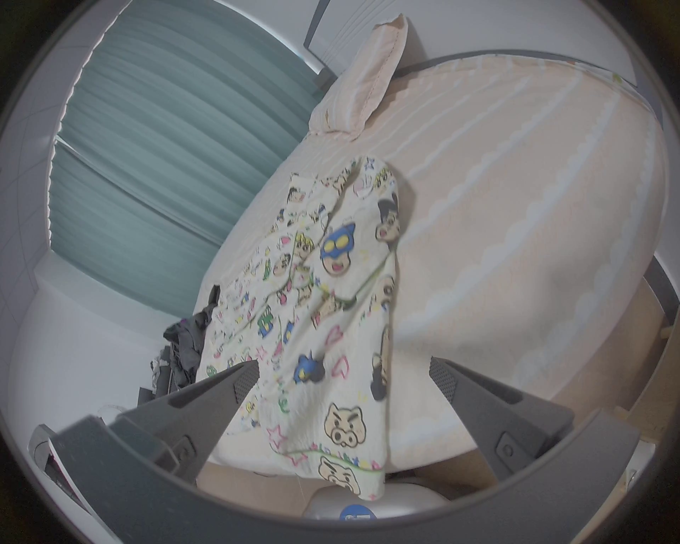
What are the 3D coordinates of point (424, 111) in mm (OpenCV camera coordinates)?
(162, -306, 259)

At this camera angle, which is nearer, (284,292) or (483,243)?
(483,243)

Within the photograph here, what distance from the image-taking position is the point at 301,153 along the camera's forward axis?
0.750 meters

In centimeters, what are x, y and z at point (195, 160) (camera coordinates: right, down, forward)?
(-117.0, -90.7, 109.6)

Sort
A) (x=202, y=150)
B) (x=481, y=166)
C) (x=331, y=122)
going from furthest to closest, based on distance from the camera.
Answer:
(x=202, y=150)
(x=331, y=122)
(x=481, y=166)

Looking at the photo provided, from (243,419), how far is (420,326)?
0.302 metres

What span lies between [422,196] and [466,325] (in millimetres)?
146

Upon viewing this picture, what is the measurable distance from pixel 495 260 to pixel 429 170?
14.5 cm

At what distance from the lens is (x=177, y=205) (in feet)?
4.100

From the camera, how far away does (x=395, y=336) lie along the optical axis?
14.3 centimetres

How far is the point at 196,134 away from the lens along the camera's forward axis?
970 millimetres

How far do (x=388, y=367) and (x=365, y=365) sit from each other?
19 mm

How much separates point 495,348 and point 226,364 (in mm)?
475

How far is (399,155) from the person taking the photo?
251 millimetres

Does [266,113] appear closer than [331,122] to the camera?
No

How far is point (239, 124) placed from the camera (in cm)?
106.0

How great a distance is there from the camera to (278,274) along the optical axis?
319 mm

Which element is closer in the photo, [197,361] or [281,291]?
[281,291]

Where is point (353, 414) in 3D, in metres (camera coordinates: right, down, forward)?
(0.012, 0.118, 0.128)

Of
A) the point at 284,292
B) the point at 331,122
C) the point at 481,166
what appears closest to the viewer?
the point at 481,166

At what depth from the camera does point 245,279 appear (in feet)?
1.509

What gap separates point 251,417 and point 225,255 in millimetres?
1004

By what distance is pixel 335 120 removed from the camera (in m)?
0.451
